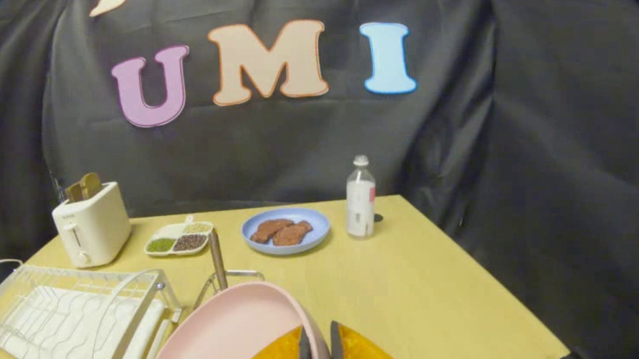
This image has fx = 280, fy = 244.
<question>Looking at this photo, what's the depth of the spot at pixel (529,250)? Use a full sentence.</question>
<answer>The camera is separated from the spot at pixel (529,250) by 708 mm.</answer>
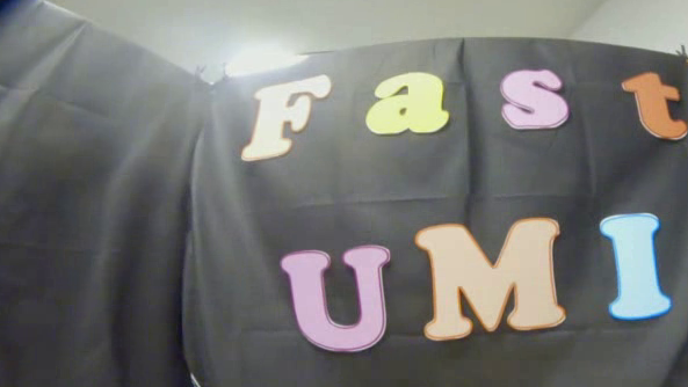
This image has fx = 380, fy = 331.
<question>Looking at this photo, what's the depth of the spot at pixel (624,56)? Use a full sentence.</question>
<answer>The camera is separated from the spot at pixel (624,56) by 960 mm.</answer>
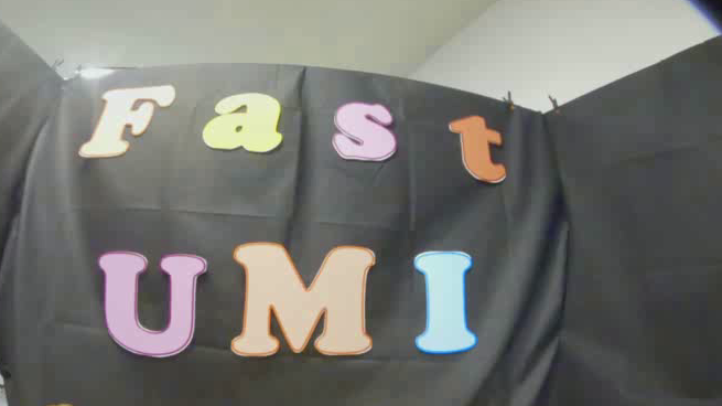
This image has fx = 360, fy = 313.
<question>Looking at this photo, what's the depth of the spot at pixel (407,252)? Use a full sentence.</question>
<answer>The camera is separated from the spot at pixel (407,252) by 976 mm.</answer>
